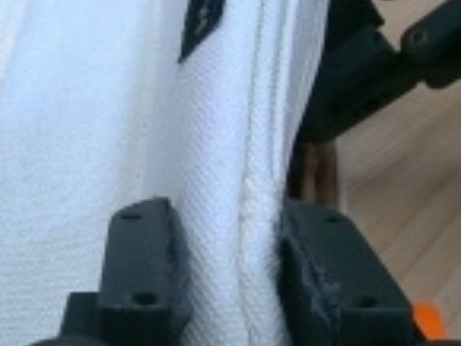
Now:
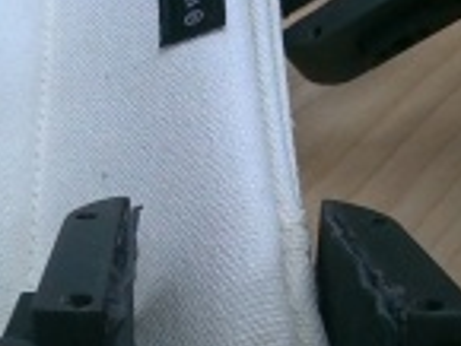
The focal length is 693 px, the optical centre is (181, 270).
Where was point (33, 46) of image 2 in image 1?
[119, 144]
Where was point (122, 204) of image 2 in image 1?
moved
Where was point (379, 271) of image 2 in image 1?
on the gripper
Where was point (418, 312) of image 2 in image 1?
on the gripper
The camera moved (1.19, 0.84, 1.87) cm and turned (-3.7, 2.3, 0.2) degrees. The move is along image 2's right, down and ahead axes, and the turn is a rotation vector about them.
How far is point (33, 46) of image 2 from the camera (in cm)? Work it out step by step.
Match in image 1: (119, 144)
Lens distortion: small
Corrected for the turn = (119, 144) rotated by (3.7, -2.3, -0.2) degrees = (89, 97)
Parallax in x = 89 - 33 = 56 px
Pixels from centre = 89 - 181 = -92 px
Depth = (focal length * move right - pixels from centre * move ahead) / parallax = (693 * 1.19 - (-92) * 1.87) / 56 = (824.67 - (-172.04)) / 56 = 996.71 / 56 = 17.8 cm
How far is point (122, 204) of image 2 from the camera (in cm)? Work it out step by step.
Match in image 1: it moved, so can't triangulate
Depth by eye ~ 10.5 cm
